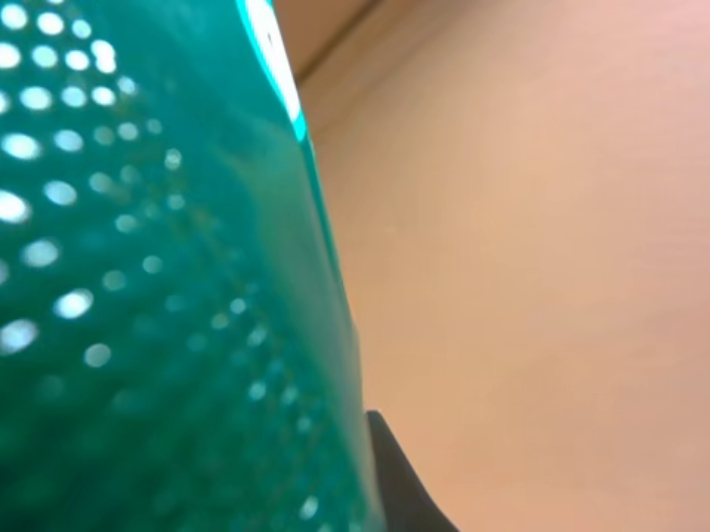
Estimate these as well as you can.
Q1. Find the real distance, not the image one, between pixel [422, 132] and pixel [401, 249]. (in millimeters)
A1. Approx. 158 millimeters

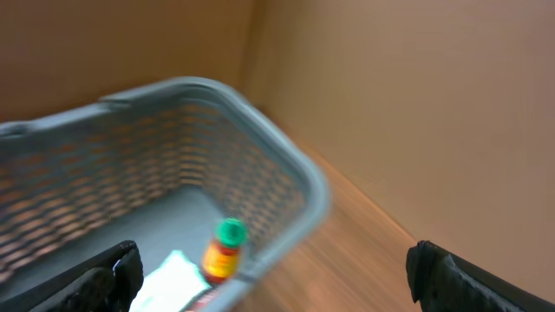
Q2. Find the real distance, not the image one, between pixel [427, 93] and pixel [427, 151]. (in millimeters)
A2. Approx. 127 millimeters

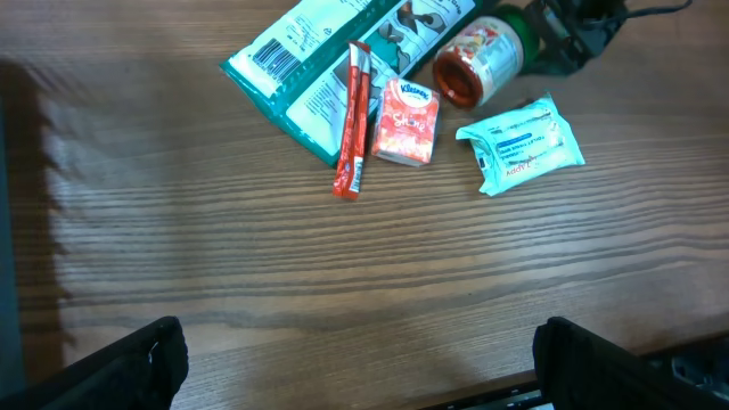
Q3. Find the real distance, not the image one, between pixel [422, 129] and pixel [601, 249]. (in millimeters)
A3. Approx. 241 millimeters

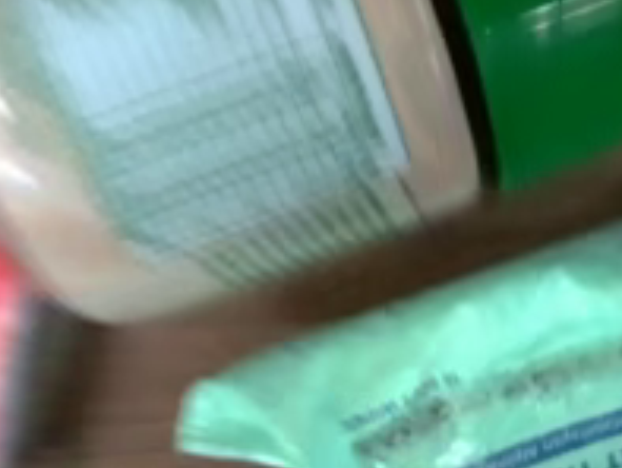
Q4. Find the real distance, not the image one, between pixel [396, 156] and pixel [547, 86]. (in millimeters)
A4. Approx. 22 millimeters

